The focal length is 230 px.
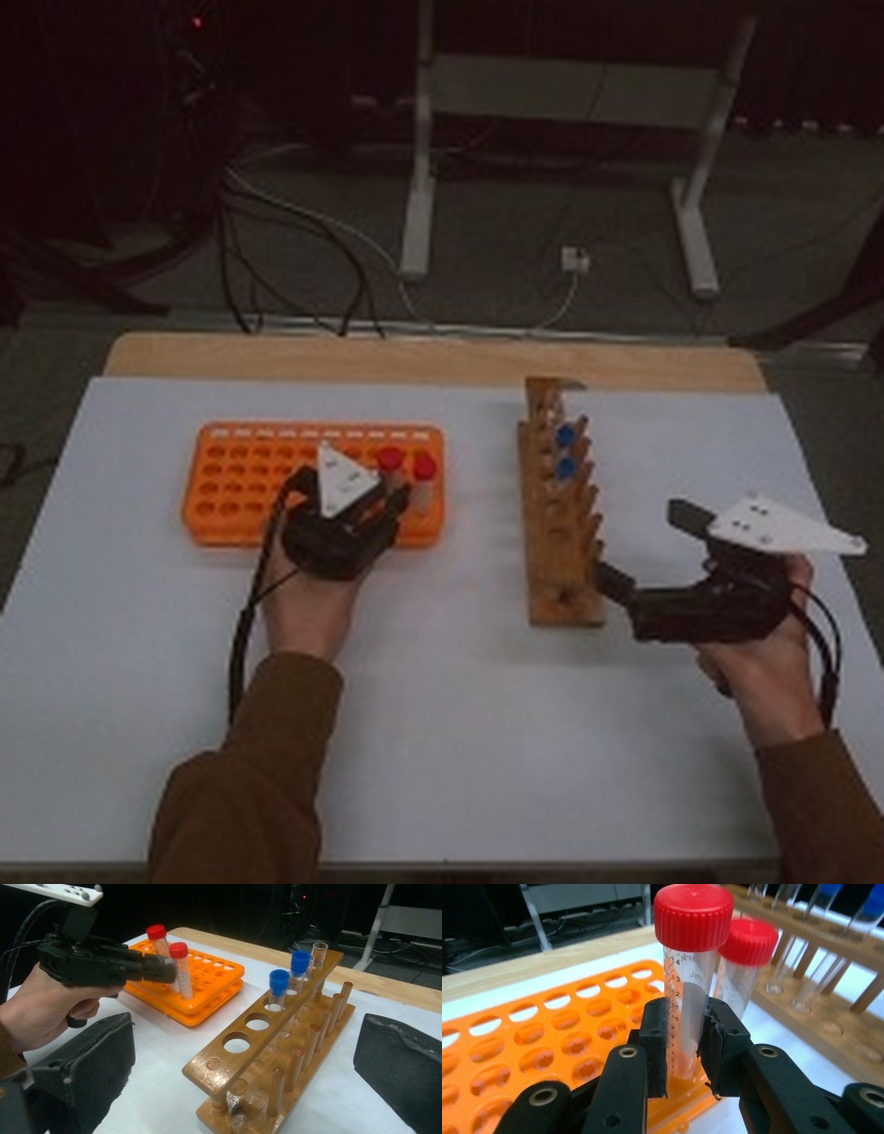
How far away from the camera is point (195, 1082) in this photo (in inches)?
6.31

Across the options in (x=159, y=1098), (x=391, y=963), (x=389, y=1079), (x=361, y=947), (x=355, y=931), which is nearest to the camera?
(x=389, y=1079)

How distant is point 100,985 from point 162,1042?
0.354 ft

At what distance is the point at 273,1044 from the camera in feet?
0.872

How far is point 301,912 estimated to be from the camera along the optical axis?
6.028 ft

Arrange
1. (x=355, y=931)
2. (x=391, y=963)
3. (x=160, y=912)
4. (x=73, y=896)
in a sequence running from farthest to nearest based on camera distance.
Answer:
(x=355, y=931) > (x=391, y=963) > (x=160, y=912) > (x=73, y=896)

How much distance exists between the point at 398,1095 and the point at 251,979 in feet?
1.129

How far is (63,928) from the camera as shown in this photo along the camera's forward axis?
8.44 inches

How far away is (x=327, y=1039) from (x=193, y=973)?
0.203 m

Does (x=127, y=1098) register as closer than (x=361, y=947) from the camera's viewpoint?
Yes

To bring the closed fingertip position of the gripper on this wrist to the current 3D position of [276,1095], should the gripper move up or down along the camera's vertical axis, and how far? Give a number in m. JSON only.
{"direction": "down", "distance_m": 0.062}

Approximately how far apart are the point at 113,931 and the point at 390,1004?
1234 mm

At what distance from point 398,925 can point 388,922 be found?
0.050 meters

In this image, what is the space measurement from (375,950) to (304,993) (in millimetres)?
1812

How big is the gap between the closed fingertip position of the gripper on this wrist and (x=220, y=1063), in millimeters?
64

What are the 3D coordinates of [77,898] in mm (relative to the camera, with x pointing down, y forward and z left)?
(-99, 201, 128)

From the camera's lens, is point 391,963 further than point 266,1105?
Yes

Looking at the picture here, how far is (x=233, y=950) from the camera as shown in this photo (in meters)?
0.544

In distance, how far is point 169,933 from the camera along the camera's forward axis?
0.675m

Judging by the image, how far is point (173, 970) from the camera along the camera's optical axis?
0.276 metres

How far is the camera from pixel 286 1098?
214 mm

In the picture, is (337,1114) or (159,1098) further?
(159,1098)

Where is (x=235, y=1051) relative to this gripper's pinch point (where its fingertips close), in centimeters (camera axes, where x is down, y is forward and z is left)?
(4.7, 17.1, -0.9)

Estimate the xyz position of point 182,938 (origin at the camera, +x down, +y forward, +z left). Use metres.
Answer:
(-0.180, 0.581, 0.099)

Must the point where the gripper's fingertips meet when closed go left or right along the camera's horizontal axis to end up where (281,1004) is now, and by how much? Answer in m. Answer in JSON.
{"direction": "right", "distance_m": 0.044}

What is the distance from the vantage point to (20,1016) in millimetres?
231

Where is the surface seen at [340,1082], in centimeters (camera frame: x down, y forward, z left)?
(7.8, 23.7, -12.6)
